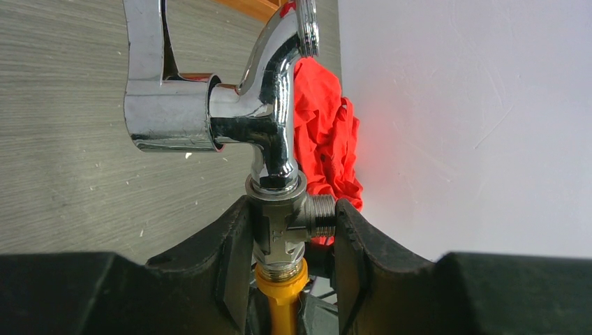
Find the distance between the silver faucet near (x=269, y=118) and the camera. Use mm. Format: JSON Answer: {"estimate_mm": 100}
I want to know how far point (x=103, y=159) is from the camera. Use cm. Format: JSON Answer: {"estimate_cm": 29.0}
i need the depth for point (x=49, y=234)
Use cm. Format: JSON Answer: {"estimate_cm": 25.4}
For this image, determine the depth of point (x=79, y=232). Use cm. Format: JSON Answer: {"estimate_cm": 27.4}
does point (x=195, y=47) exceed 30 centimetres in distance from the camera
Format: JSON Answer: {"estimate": true}
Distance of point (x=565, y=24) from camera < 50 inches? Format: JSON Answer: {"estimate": true}
